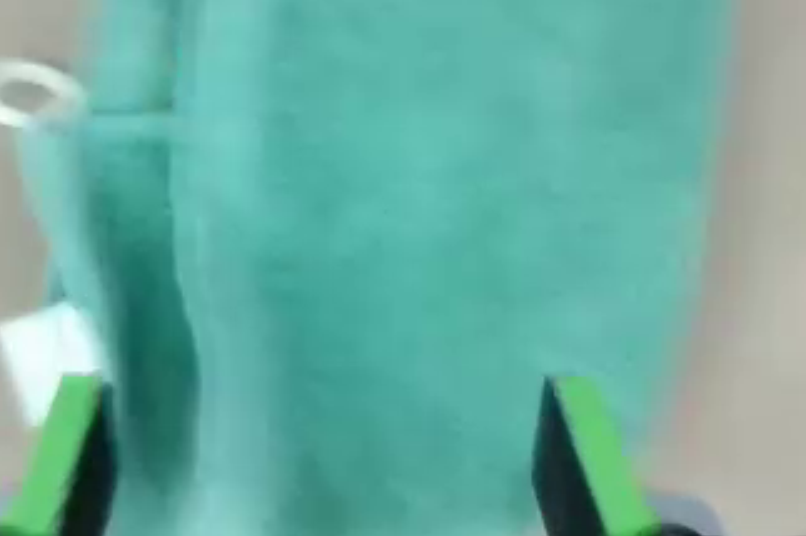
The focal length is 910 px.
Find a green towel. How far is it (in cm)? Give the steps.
Position in the image: (403, 213)
Opposite edges: (27, 188), (699, 268)
Size in pixels = √((699 − 27)² + (268 − 188)²) = 677 px
Actual size ≈ 20.1 cm
Distance from the camera = focal length × actual size / size in pixels = 910 × 20.1 / 677 = 27.0 cm
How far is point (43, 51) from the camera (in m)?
0.263
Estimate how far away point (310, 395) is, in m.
0.256
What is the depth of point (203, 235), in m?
0.253
